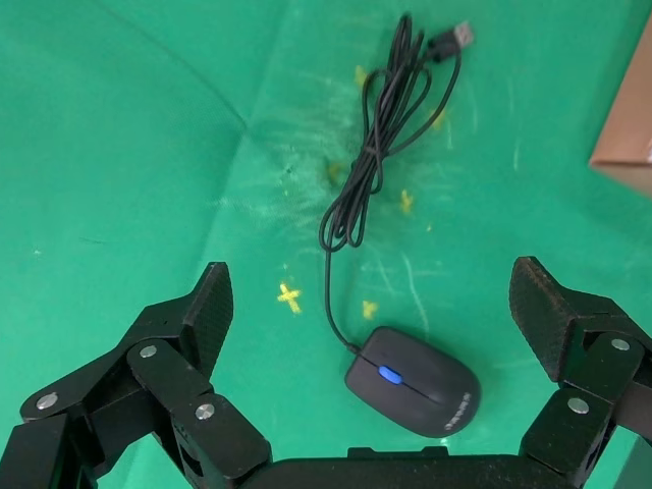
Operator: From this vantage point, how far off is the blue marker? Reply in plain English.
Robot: I don't see any blue marker in this image.
Operator: What is the distance between the camera and the surface at 612,109? Reply in plain English.
Robot: Maybe 32.0 cm.
Operator: Which is more close to camera, the surface at 470,70 or the surface at 48,116? Reply in plain English.
Robot: Closer: the surface at 48,116
Operator: how far apart the black mouse @ 413,380 and the surface at 640,78
Reply in plain English.
Robot: About 26.8 cm apart.
